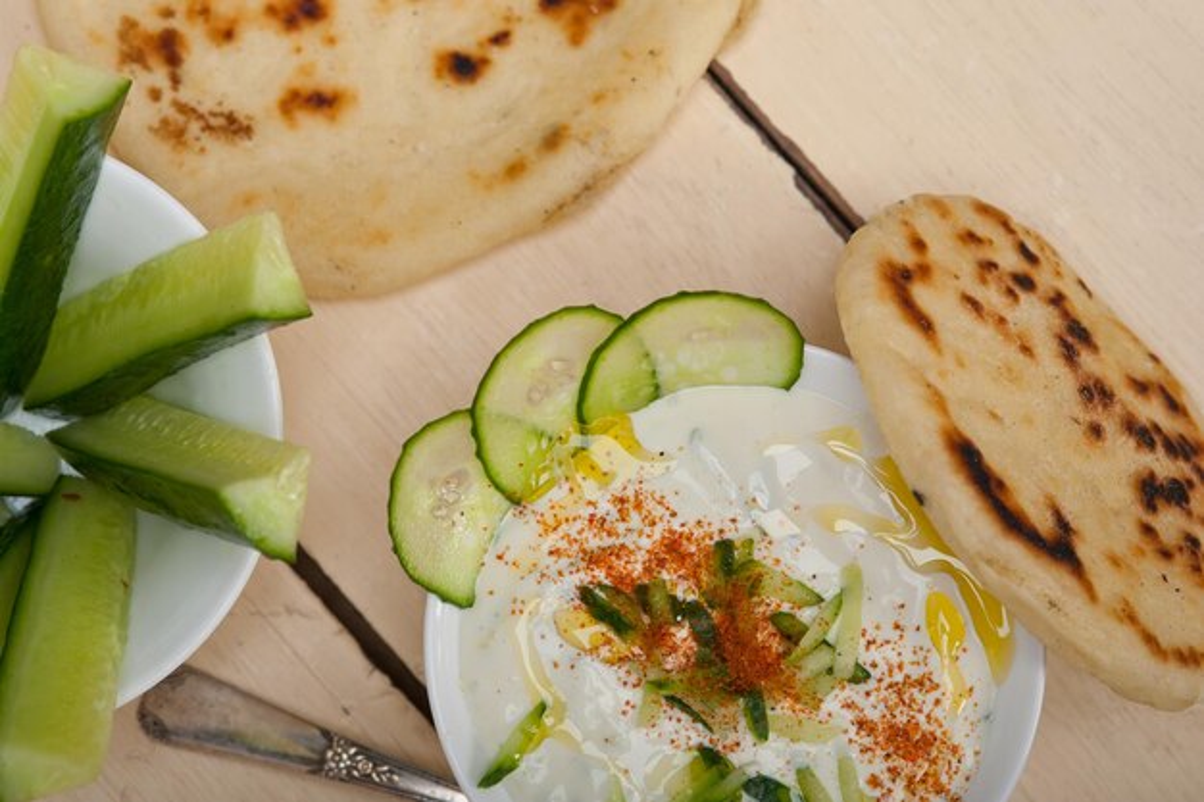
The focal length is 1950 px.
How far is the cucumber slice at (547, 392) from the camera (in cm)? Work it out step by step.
Edges: (593, 305), (509, 501)
True span ~ 4.5 cm
Span in pixels = sqrt((593 - 509)**2 + (501 - 305)**2) = 213 px
Depth = focal length * true span / span in pixels = 1950 * 4.5 / 213 = 41.2 cm
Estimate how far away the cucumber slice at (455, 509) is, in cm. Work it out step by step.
Edges: (469, 411), (408, 576)
True span ~ 3.7 cm
Span in pixels = sqrt((469 - 408)**2 + (576 - 411)**2) = 176 px
Depth = focal length * true span / span in pixels = 1950 * 3.7 / 176 = 41.0 cm
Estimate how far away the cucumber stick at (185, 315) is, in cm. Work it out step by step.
Edges: (25, 395), (296, 270)
True span ~ 5.8 cm
Span in pixels = sqrt((296 - 25)**2 + (395 - 270)**2) = 298 px
Depth = focal length * true span / span in pixels = 1950 * 5.8 / 298 = 38.0 cm
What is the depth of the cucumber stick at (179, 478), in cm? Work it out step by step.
Edges: (47, 434), (299, 529)
True span ~ 5.2 cm
Span in pixels = sqrt((299 - 47)**2 + (529 - 434)**2) = 269 px
Depth = focal length * true span / span in pixels = 1950 * 5.2 / 269 = 37.7 cm
